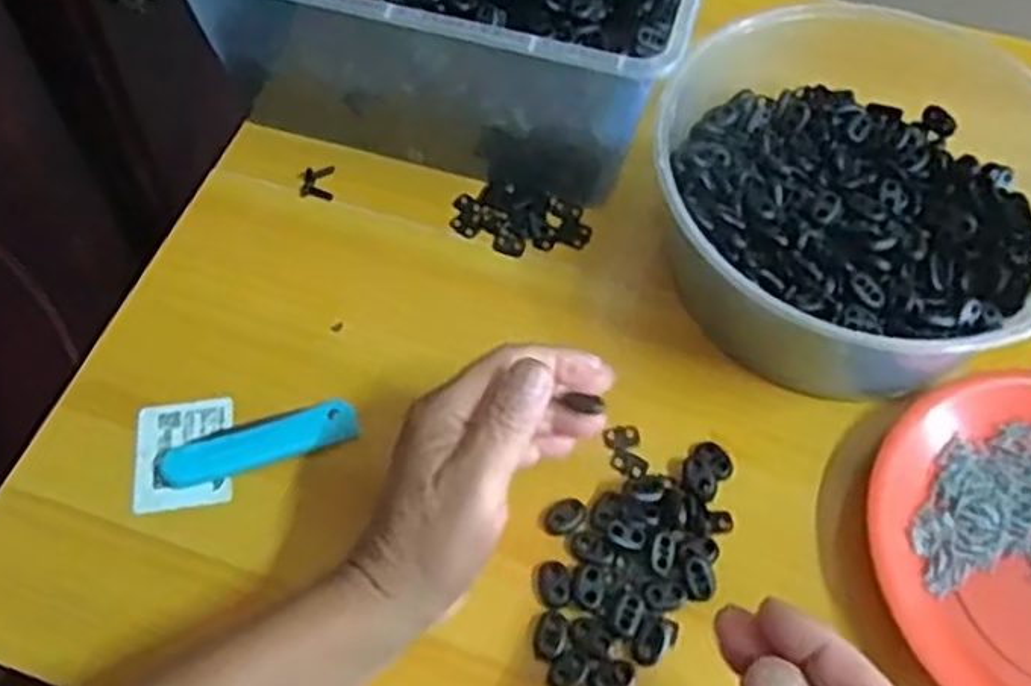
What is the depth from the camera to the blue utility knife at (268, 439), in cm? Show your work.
Opposite edges: (154, 477), (356, 414)
Real size across the line of sight ≈ 11.0 cm
Size in the image = √((356 − 154)² + (477 − 414)²) = 212 px
Focal length ≈ 980 px
Depth = focal length × real size / size in the image = 980 × 11.0 / 212 = 50.8 cm
